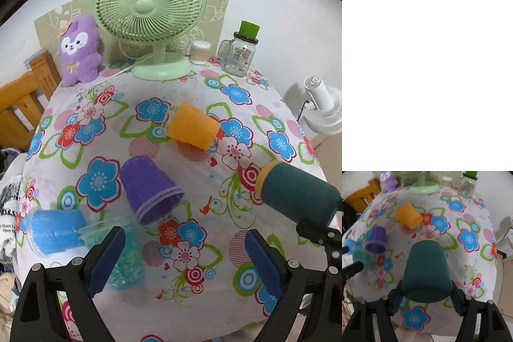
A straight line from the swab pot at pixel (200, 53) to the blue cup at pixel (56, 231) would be 538 millimetres long.
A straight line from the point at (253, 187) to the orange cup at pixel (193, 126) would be 141 millimetres long.
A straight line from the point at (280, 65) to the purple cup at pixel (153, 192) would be 746 millimetres long.
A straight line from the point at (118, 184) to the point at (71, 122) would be 212 millimetres long.
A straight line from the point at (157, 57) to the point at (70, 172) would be 357 millimetres long.
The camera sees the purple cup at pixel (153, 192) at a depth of 169 millimetres.
